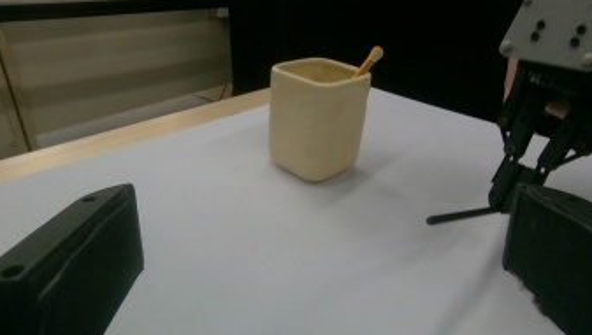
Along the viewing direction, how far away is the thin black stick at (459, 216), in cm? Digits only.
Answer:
37.1
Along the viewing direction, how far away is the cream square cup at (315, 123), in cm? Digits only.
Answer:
37.0
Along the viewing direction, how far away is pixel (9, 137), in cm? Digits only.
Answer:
129.6
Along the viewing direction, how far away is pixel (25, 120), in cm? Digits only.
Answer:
132.2
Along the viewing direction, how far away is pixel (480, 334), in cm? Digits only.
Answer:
25.7
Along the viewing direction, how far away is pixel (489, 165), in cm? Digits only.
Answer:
47.4
